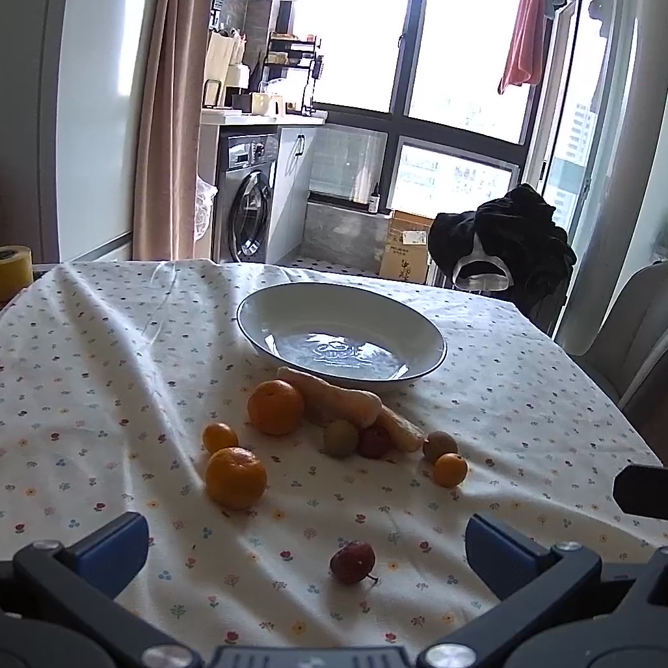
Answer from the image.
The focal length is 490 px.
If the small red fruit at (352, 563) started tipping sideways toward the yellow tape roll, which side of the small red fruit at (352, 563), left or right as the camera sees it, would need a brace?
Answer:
Left.
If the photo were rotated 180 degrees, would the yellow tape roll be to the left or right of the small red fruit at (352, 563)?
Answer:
Right.
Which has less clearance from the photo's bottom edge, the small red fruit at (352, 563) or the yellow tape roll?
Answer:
The small red fruit.
